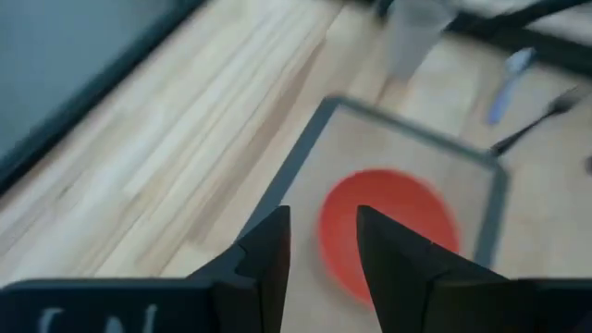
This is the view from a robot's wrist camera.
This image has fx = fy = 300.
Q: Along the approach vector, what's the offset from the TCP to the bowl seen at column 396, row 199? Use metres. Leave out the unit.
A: 0.238
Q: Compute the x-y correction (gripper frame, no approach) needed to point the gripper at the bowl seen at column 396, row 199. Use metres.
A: right by 0.110 / down by 0.105
